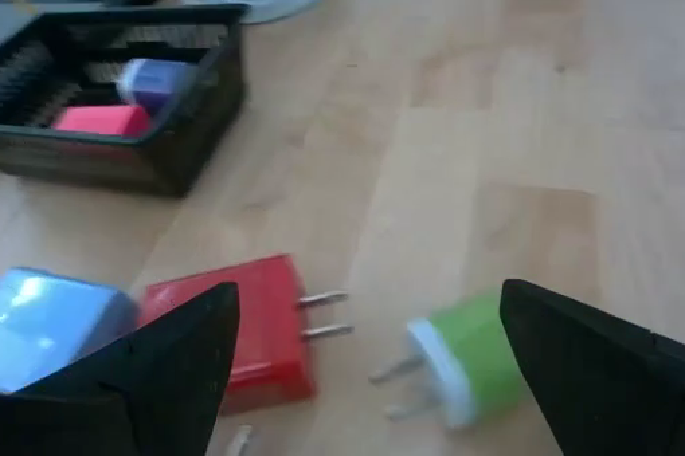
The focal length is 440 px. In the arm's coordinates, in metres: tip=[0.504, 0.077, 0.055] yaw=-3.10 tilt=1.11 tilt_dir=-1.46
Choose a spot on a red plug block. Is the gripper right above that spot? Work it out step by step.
Red plug block: at (271, 325)
Going straight down, the gripper lands at: (380, 381)
Gap right in the image ~ -0.033 m
Gap up in the image ~ 0.010 m
Image right, in the arm's axes = (cos(yaw), sin(yaw)) = (cos(-3.10), sin(-3.10)) = (-0.999, -0.042)
Image up, in the arm's axes = (-sin(yaw), cos(yaw)) = (0.042, -0.999)
Move = gap right * image right + gap up * image up = -0.033 * (-0.999, -0.042) + 0.010 * (0.042, -0.999) = (0.033, -0.009) m
New position = tip + move = (0.504, 0.077) + (0.033, -0.009) = (0.537, 0.068) m
Distance to move = sqrt(0.033**2 + (-0.009)**2) = 0.034 m
Lined up (within 0.02 m)? 0.034 >= 0.02, so no
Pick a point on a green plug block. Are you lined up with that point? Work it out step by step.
Green plug block: at (473, 362)
Going straight down, the gripper lands at: (380, 381)
Gap right in the image ~ 0.028 m
Gap up in the image ~ -0.004 m
Image right, in the arm's axes = (cos(yaw), sin(yaw)) = (cos(-3.10), sin(-3.10)) = (-0.999, -0.042)
Image up, in the arm's axes = (-sin(yaw), cos(yaw)) = (0.042, -0.999)
Move = gap right * image right + gap up * image up = 0.028 * (-0.999, -0.042) + (-0.004) * (0.042, -0.999) = (-0.028, 0.003) m
New position = tip + move = (0.504, 0.077) + (-0.028, 0.003) = (0.476, 0.080) m
Distance to move = sqrt((-0.028)**2 + 0.003**2) = 0.028 m
Lined up (within 0.02 m)? 0.028 >= 0.02, so no
